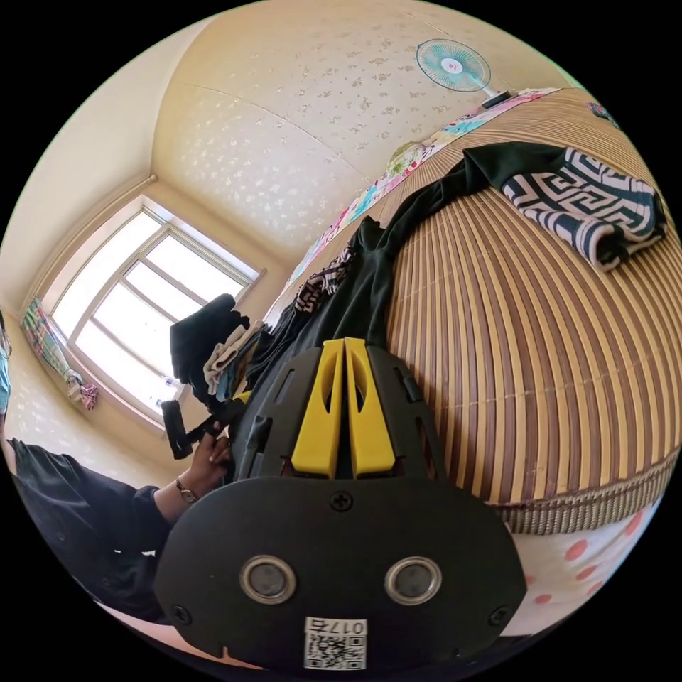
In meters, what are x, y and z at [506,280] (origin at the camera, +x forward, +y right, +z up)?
(0.089, 0.098, 0.040)

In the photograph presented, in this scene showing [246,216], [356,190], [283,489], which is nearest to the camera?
[283,489]

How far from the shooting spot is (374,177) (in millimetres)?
1182

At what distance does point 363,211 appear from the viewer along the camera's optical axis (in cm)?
79.9

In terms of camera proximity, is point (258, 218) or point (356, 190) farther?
point (258, 218)

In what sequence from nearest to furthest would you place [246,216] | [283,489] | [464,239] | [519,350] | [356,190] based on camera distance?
[283,489] < [519,350] < [464,239] < [356,190] < [246,216]

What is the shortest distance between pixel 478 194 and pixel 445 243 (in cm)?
9.6

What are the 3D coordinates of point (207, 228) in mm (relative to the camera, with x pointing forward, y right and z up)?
(1774, -1558, 1406)

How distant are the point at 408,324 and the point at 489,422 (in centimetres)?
9.2

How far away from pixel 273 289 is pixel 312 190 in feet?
3.67

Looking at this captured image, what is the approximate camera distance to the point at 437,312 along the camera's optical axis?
122 mm

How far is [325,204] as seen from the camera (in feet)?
4.91

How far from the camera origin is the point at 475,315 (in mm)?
97

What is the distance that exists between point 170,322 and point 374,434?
2.38 metres

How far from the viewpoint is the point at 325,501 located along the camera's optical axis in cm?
4.4

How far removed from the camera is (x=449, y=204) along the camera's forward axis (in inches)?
7.54

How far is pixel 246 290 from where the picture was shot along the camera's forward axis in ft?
6.32

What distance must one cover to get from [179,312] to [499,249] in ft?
8.00

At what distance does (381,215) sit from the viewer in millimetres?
466

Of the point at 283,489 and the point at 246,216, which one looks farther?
the point at 246,216

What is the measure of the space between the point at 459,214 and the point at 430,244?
53mm

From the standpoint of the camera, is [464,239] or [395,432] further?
[464,239]

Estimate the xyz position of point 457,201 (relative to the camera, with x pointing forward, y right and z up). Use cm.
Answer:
(18.1, 14.5, 18.2)
